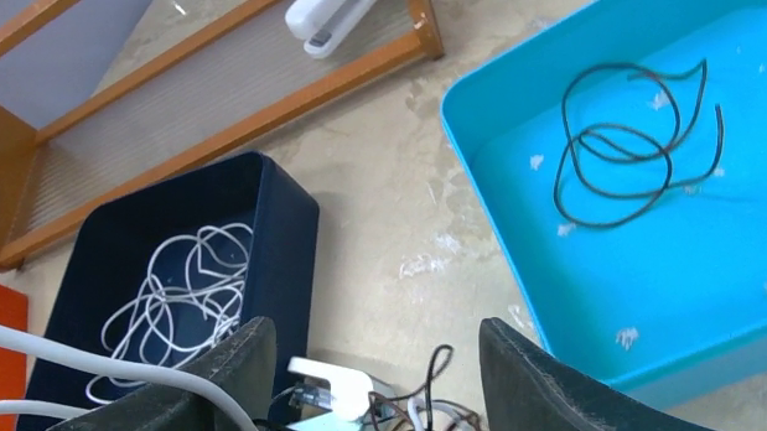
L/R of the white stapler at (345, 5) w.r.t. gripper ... Left
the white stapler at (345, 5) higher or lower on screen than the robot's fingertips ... Higher
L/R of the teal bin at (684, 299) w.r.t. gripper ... Right
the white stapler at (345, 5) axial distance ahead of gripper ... 13 inches
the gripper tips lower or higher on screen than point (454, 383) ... Higher
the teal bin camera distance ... 10 inches
